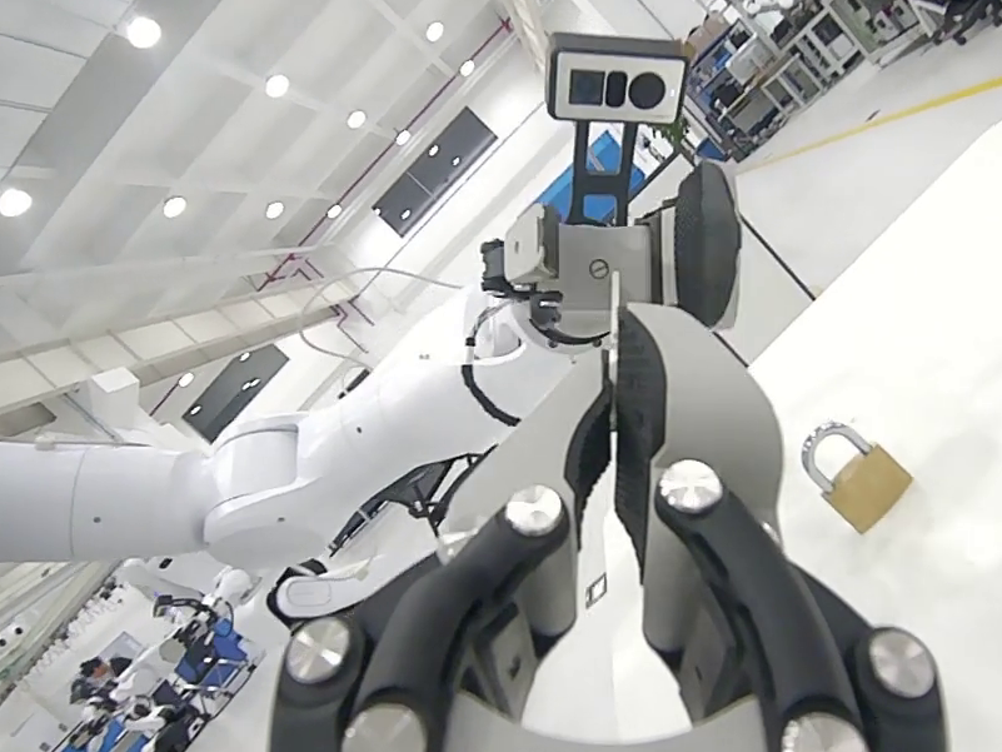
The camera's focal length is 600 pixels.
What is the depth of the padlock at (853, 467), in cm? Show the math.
Real size ~ 4.3 cm
Opposite edges: (823, 498), (877, 444)
Size in the image = sqrt((877 - 823)**2 + (498 - 444)**2) = 76 px
Distance from the camera = focal length * real size / size in the image = 600 * 4.3 / 76 = 33.9 cm
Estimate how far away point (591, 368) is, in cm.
12.3
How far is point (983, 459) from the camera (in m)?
0.308
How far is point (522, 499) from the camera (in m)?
0.085
